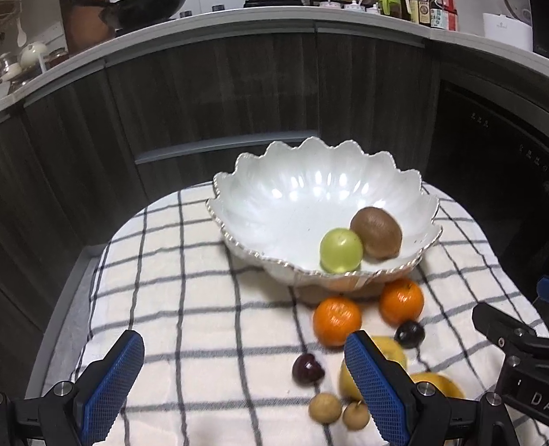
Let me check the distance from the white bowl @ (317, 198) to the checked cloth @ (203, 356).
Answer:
28.0 cm
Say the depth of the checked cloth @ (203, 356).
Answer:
22.7 cm
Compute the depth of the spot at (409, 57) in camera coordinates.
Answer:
65.6 cm
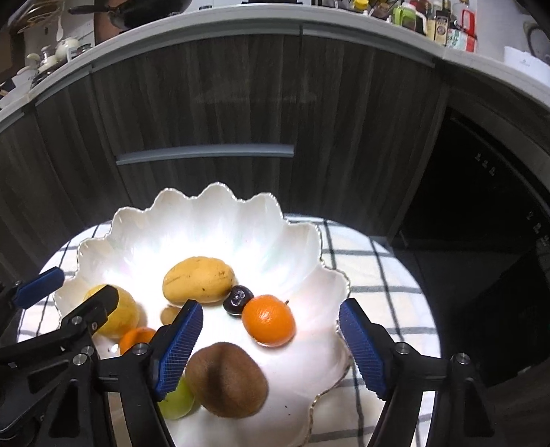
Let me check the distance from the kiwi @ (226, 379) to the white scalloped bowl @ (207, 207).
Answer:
18.9 cm
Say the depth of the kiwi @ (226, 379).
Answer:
12.9 cm
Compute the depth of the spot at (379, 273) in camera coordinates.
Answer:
25.9 cm
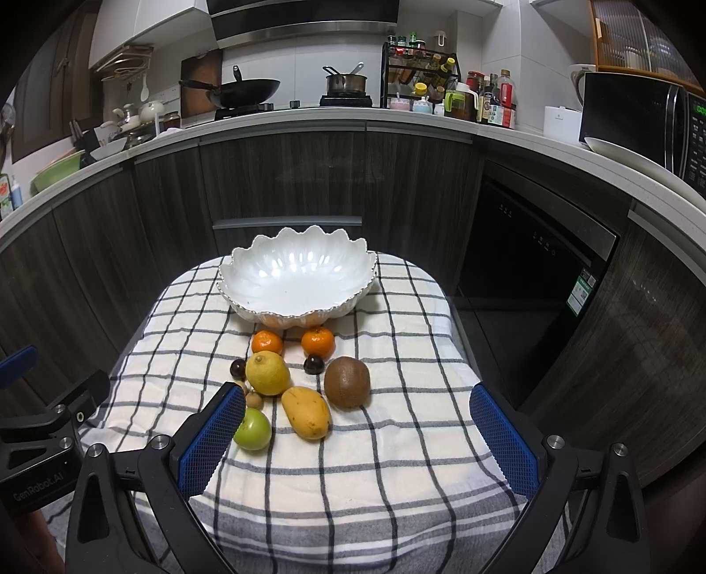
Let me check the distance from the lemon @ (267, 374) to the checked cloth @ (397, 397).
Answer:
16.7 cm
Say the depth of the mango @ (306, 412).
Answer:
28.1 cm
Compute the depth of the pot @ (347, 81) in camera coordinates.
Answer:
80.4 cm
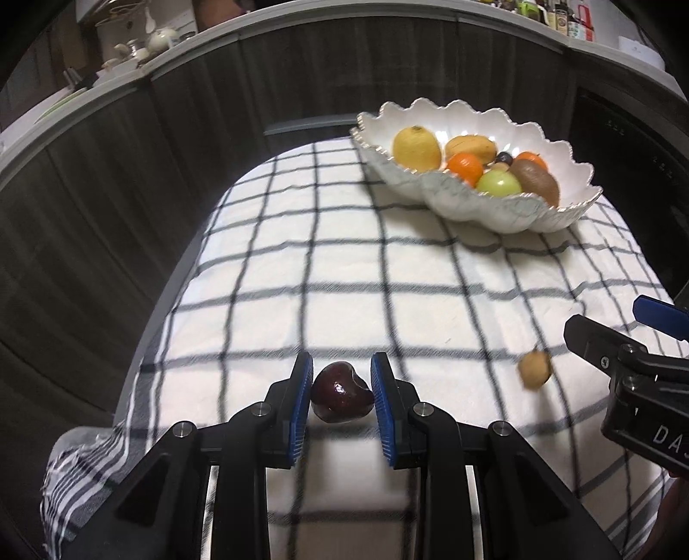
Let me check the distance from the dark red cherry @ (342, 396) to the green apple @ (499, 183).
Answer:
21.9 cm
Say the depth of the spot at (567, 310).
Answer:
15.8 cm
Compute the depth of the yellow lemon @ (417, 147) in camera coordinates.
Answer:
22.2 cm
